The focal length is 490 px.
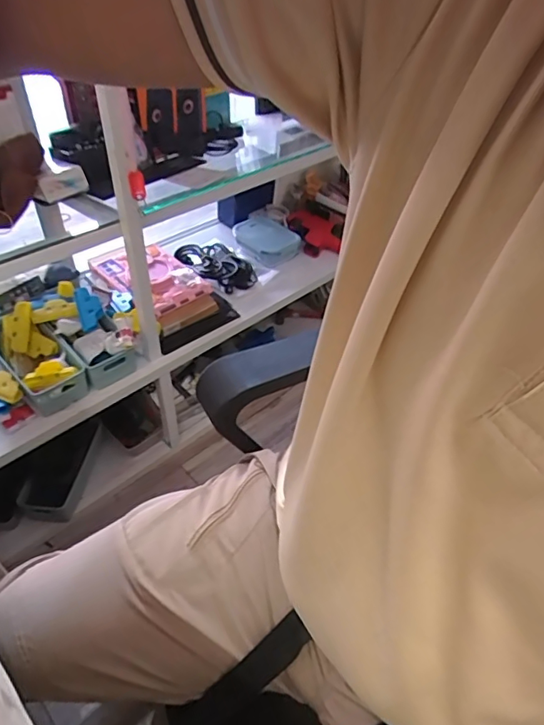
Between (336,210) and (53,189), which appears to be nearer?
(53,189)

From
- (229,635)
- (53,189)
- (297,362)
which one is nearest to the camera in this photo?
(229,635)

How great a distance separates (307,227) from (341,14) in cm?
121.1

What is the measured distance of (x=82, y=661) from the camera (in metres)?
0.455

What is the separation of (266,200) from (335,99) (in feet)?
4.168

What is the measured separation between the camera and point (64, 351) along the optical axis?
3.116 feet

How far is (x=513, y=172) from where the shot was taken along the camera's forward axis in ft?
0.556

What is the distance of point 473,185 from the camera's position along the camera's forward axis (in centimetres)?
17.6

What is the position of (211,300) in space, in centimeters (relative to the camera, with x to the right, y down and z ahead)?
(-14.0, -14.3, 113.5)

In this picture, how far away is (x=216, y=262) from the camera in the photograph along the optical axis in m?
1.210

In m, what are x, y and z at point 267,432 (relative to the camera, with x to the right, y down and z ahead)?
(-0.010, 0.180, 1.262)

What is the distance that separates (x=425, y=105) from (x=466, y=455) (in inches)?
5.36

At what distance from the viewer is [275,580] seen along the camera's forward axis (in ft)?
1.494

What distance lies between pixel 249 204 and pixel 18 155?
698mm

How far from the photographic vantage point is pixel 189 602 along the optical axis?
0.450 m

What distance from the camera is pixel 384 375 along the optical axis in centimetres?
22.0

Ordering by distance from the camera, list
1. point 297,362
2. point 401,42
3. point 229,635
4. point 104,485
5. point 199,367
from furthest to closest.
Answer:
point 199,367, point 104,485, point 297,362, point 229,635, point 401,42

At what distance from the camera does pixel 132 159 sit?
2.445ft

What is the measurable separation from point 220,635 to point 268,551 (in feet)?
0.276

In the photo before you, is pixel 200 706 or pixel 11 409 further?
pixel 11 409

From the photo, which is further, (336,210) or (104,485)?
(336,210)

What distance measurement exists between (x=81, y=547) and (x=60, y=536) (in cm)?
62.6

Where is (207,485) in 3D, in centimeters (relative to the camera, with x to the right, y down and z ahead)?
(-6.9, 13.1, 52.6)
